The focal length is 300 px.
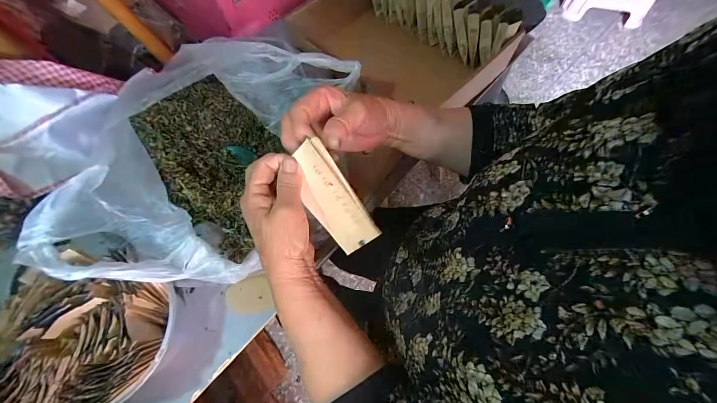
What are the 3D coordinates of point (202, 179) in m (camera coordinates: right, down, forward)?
(-0.203, -0.029, 0.395)

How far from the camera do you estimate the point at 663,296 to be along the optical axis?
13.1 centimetres

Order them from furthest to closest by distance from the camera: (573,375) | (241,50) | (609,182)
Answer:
(241,50), (609,182), (573,375)

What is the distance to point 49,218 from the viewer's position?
263 millimetres

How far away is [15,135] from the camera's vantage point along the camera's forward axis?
411 mm

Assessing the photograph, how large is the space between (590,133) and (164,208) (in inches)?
15.92

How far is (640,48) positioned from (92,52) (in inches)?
82.22

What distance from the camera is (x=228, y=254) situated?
37.2 cm

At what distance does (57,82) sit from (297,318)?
0.532 metres

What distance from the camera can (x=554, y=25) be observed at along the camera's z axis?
1473 millimetres

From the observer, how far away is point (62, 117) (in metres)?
0.438

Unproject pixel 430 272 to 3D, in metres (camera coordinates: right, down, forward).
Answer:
(0.065, 0.063, 0.270)

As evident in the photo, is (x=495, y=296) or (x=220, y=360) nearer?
(x=495, y=296)

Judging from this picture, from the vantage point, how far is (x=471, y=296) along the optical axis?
0.201 m

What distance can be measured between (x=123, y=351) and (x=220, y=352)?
118mm

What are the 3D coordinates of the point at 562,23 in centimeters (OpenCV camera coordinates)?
(99.0, -86.5, 147.2)

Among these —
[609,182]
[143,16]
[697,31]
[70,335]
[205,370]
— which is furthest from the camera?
[143,16]

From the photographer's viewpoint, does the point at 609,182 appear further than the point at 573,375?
Yes

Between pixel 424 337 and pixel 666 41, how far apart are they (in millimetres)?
2046

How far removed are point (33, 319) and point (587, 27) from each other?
6.844 ft

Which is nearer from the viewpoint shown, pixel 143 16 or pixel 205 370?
pixel 205 370

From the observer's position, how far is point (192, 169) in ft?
1.298

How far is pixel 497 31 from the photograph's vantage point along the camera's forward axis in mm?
487
